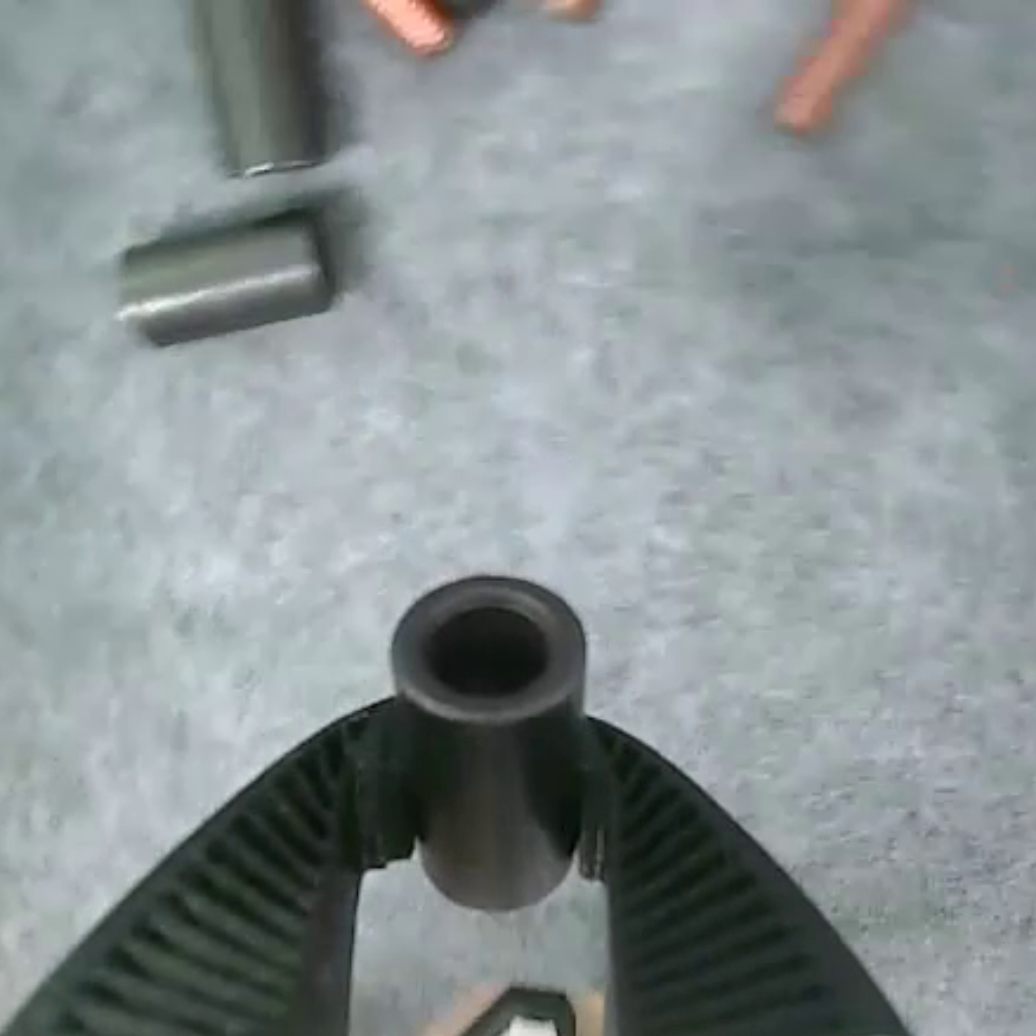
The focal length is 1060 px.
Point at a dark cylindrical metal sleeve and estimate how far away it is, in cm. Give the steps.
Position in the image: (258, 272)
Opposite edges: (122, 300), (325, 258)
Size in the image = √((325 - 122)² + (300 - 258)²) = 207 px
True size ≈ 3.6 cm
Distance = focal length × true size / size in the image = 1060 × 3.6 / 207 = 18.4 cm
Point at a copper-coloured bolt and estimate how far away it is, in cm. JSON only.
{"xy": [829, 81], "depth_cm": 17.7}
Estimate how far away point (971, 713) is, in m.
0.23
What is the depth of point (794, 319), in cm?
19.9
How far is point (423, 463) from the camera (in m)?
0.21
